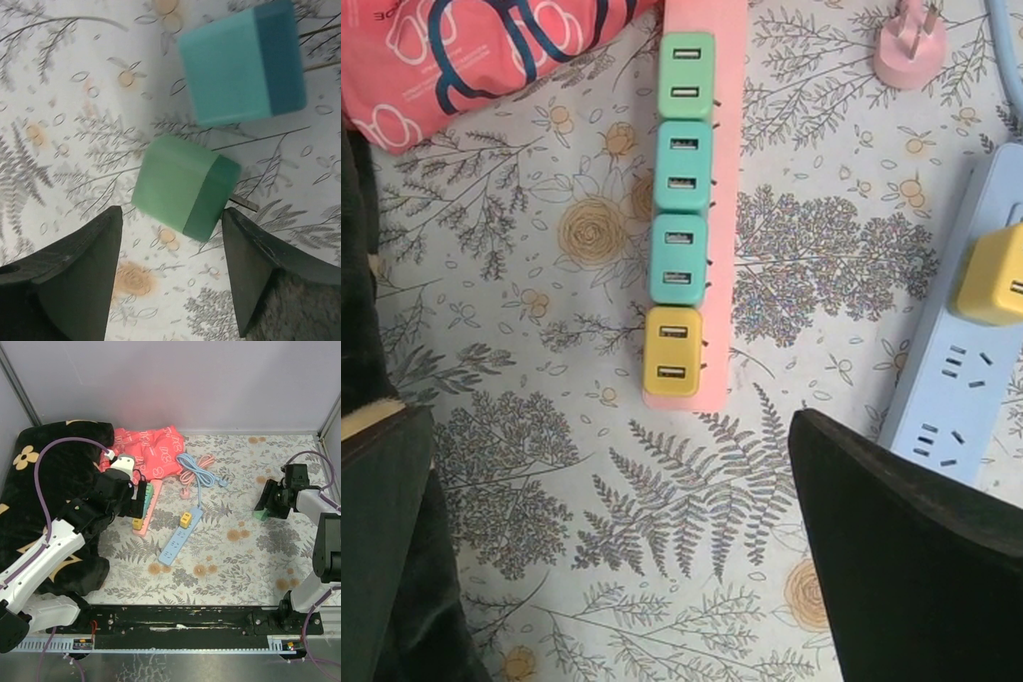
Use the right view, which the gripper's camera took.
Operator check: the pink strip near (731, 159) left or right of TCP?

I'd say right.

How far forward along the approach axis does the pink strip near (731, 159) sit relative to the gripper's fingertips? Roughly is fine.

It's 20 cm.

